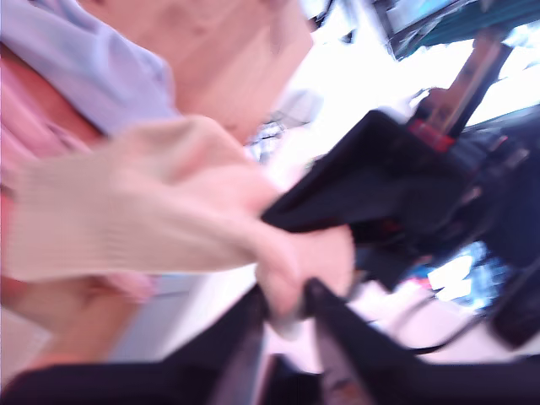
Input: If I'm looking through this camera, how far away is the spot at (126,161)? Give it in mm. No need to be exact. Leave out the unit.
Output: 138
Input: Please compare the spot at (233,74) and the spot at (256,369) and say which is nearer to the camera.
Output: spot at (256,369)
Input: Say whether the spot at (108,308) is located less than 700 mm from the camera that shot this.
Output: yes
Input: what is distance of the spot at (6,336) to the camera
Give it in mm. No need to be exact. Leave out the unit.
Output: 277
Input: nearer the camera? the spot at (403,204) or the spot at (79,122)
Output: spot at (403,204)
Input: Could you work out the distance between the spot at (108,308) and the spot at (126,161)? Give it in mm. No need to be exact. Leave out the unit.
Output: 245
